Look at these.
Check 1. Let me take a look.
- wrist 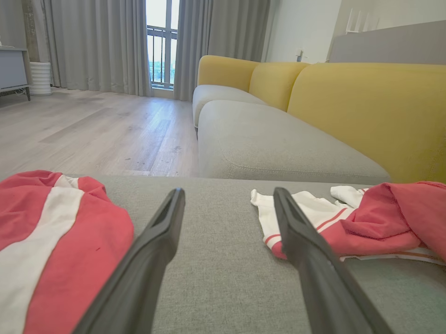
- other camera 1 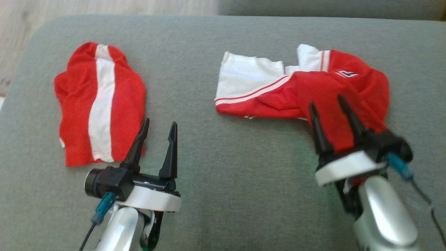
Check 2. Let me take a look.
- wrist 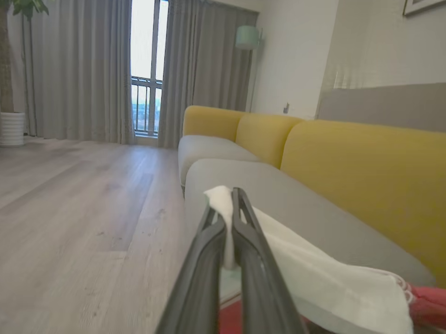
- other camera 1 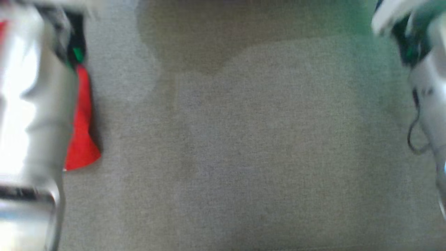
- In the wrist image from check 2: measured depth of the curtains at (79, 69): 2.9 m
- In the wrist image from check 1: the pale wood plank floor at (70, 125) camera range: 1.7 m
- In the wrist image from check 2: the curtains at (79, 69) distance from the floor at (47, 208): 2.4 m
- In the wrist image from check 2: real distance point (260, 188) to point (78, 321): 0.7 m
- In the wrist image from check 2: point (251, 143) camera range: 2.0 m
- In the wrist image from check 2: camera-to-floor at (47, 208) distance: 1.2 m
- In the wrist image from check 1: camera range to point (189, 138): 1.8 m
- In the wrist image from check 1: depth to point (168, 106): 2.9 m
